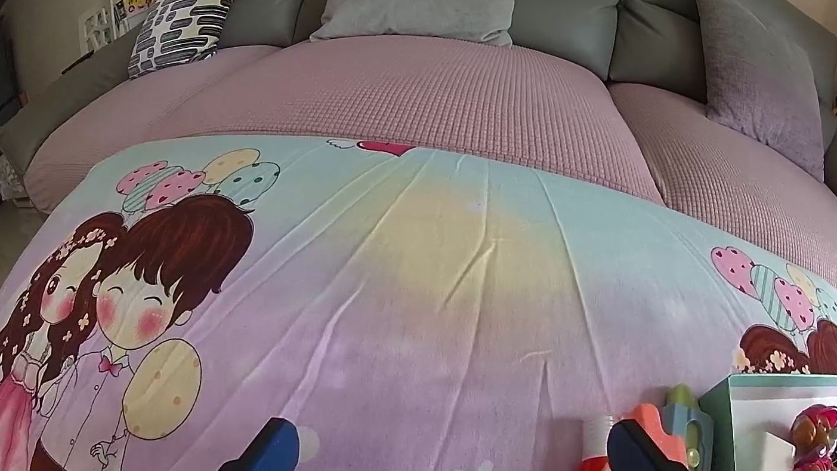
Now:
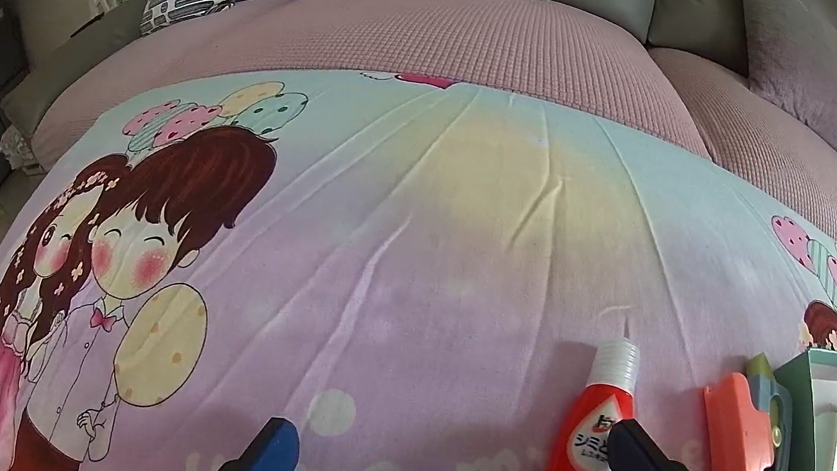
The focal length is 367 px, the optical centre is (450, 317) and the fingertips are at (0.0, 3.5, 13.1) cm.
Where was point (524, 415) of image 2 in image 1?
[451, 444]
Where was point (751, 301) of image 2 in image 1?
[678, 335]
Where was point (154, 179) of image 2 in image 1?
[149, 243]
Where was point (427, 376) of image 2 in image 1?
[374, 414]
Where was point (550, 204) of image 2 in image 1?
[482, 266]
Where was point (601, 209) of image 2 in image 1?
[530, 266]
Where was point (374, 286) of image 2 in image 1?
[332, 343]
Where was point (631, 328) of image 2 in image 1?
[549, 369]
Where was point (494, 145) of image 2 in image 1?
[437, 213]
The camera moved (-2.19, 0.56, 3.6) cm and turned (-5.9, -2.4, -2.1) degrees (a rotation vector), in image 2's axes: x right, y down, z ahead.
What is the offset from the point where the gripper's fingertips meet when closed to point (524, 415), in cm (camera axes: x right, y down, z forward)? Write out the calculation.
Same point in image 1: (451, 444)
Lens distortion: small
Corrected for the turn = (451, 444) rotated by (5.9, 2.4, 2.1) degrees = (462, 403)
Parallax in x = 462 - 524 = -62 px
Pixels from centre = 462 - 450 = 12 px
Depth = (focal length * move right - pixels from centre * move ahead) / parallax = (367 * (-2.19) - 12 * 3.6) / (-62) = (-803.73 - 43.2) / (-62) = -846.93 / (-62) = 13.7 cm
Right of the camera ≈ 2.9 cm
Down from the camera ≈ 3.8 cm
From the fingertips = (right, down, depth) - fingertips = (2.9, 3.8, 13.7) - (0.0, 3.5, 13.1) = (2.9, 0.3, 0.6) cm
Between the fingers? maybe
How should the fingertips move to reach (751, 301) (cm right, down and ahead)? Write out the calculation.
Same point in image 1: (678, 335)
Lens distortion: too large to triangulate
Estimated depth ≈ 16.1 cm
Right of the camera ≈ 17.6 cm
Down from the camera ≈ -0.9 cm
From the fingertips = (right, down, depth) - fingertips = (17.6, -0.9, 16.1) - (0.0, 3.5, 13.1) = (17.6, -4.4, 3.0) cm
Between the fingers? no
